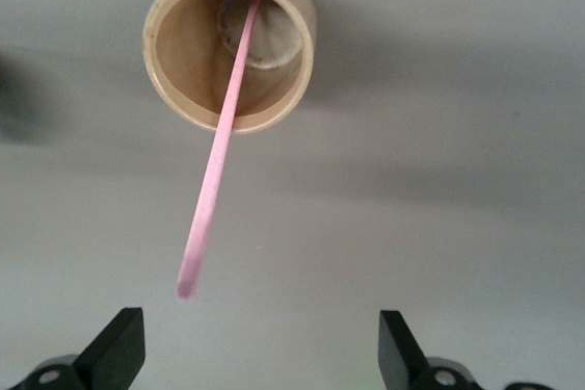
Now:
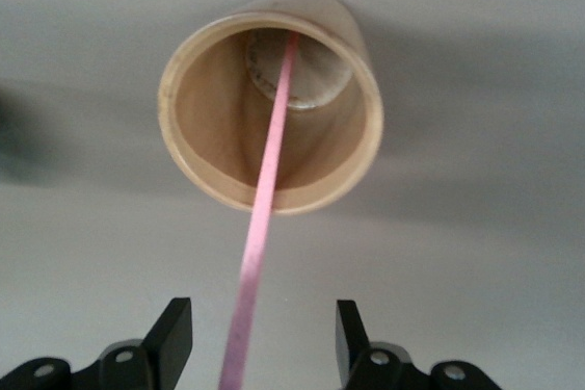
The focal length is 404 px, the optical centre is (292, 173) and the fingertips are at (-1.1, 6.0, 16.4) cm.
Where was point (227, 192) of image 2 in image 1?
[197, 116]
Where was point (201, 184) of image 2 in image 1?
[176, 109]
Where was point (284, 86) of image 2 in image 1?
[245, 39]
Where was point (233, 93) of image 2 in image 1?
[206, 50]
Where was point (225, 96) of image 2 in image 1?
[199, 50]
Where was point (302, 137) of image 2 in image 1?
[263, 86]
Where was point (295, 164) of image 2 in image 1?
[254, 102]
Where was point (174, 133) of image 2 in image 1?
[155, 67]
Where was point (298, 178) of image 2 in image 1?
[254, 109]
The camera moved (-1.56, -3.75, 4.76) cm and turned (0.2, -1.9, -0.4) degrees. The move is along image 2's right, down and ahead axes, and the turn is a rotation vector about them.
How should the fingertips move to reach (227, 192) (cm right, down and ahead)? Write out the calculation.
Match in image 1: (197, 116)
Lens distortion: small
Without the rotation = (197, 116) rotated by (-0.2, 1.9, 0.4) degrees = (211, 117)
Parallax in y = 117 - 192 = -75 px
Pixels from centre = 117 - 173 = -56 px
Depth = (focal length * move down - pixels from centre * move ahead) / parallax = (404 * (-3.75) - (-56) * 4.76) / (-75) = (-1515 - (-266.56)) / (-75) = -1248.44 / (-75) = 16.6 cm
Right of the camera = (x - centre x) * depth / focal length = (227 - 292) * 16.6 / 404 = -2.7 cm
Down from the camera = (y - centre y) * depth / focal length = (192 - 173) * 16.6 / 404 = 0.8 cm
From the fingertips = (right, down, depth) - fingertips = (-2.7, 0.8, 16.6) - (-1.1, 6.0, 16.4) = (-1.6, -5.2, 0.2) cm
Between the fingers? no
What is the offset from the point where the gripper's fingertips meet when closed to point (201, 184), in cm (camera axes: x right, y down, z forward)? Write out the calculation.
Match in image 1: (176, 109)
Lens distortion: small
Without the rotation = (176, 109) rotated by (-0.2, 1.9, 0.4) degrees = (191, 110)
Parallax in y = 110 - 184 = -74 px
Pixels from centre = 110 - 173 = -63 px
Depth = (focal length * move down - pixels from centre * move ahead) / parallax = (404 * (-3.75) - (-63) * 4.76) / (-74) = (-1515 - (-299.88)) / (-74) = -1215.12 / (-74) = 16.4 cm
Right of the camera = (x - centre x) * depth / focal length = (201 - 292) * 16.4 / 404 = -3.7 cm
Down from the camera = (y - centre y) * depth / focal length = (184 - 173) * 16.4 / 404 = 0.4 cm
From the fingertips = (right, down, depth) - fingertips = (-3.7, 0.4, 16.4) - (-1.1, 6.0, 16.4) = (-2.6, -5.6, 0.0) cm
Between the fingers? no
